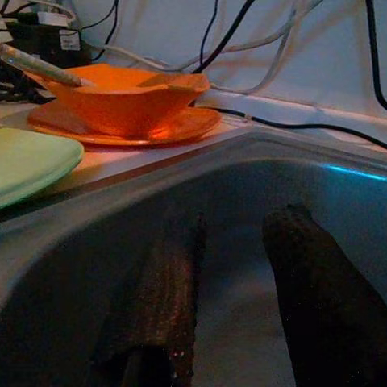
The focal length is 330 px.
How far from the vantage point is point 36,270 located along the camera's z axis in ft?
0.571

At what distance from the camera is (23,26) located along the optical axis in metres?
0.617

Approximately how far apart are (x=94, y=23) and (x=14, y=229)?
595 mm

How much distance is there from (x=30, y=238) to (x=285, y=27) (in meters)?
0.384

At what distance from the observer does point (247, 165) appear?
35.4 centimetres

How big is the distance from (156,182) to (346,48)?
30.2cm

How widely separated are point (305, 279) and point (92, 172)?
0.783 ft

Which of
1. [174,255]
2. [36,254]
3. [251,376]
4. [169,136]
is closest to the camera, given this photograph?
[174,255]

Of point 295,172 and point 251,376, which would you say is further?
point 295,172

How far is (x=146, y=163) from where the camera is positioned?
0.318m

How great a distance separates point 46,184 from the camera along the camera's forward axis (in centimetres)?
21.7

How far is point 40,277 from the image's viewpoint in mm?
175

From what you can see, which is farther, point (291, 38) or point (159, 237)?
point (291, 38)

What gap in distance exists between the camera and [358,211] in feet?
1.135

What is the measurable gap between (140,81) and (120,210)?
27.6cm

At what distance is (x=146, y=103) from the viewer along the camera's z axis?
32.5cm

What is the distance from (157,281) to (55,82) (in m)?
0.283

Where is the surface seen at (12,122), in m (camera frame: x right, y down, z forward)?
(-0.218, -0.087, 0.406)

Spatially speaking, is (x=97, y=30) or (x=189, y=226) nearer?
(x=189, y=226)

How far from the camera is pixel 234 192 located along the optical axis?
1.139 feet

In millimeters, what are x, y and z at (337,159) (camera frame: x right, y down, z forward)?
(163, -38, 361)

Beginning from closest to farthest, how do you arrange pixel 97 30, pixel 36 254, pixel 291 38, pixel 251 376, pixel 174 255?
pixel 174 255 → pixel 36 254 → pixel 251 376 → pixel 291 38 → pixel 97 30

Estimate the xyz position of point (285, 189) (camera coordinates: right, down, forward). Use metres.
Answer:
(0.105, -0.005, 0.370)
